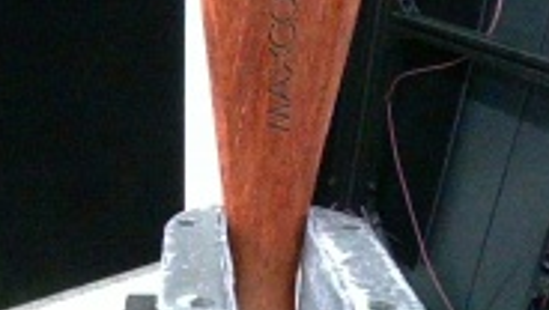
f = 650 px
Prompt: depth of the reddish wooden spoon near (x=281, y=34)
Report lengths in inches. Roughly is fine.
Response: 3 inches

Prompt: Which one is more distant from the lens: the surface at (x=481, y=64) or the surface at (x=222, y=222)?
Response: the surface at (x=481, y=64)

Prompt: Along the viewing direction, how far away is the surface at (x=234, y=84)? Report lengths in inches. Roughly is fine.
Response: 3 inches

